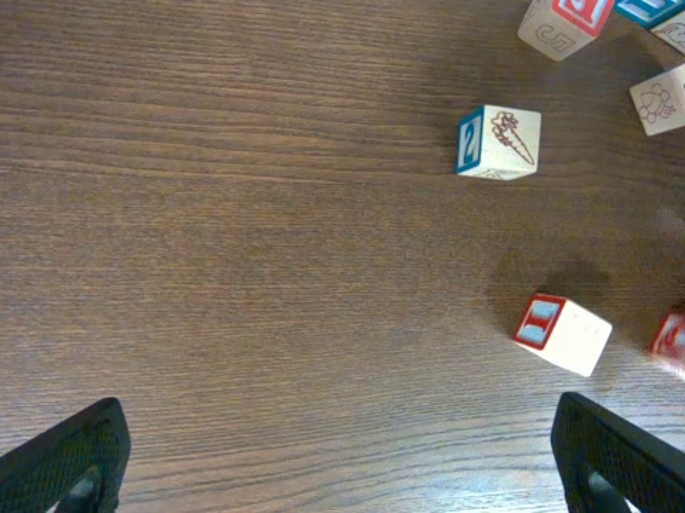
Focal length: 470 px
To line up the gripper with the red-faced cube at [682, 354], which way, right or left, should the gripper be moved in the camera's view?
right

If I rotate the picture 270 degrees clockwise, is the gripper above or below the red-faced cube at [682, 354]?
below

